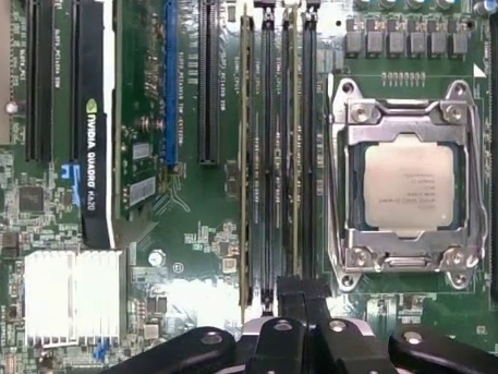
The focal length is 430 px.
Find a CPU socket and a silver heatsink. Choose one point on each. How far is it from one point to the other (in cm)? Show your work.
CPU socket: pixel (403, 180), depth ≈ 20.6 cm
Silver heatsink: pixel (72, 294), depth ≈ 19.9 cm
Difference in the image plane ≈ 16.4 cm
Depth difference = 20.6 - 19.9 = 0.7 cm
Distance = √(difference in the image plane² + depth difference²) = √(16.4² + 0.7²) = 16.4 cm
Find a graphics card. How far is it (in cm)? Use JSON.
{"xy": [94, 115], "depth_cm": 14.1}
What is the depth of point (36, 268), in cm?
19.8
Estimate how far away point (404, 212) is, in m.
0.20
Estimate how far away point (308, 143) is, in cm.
21.1
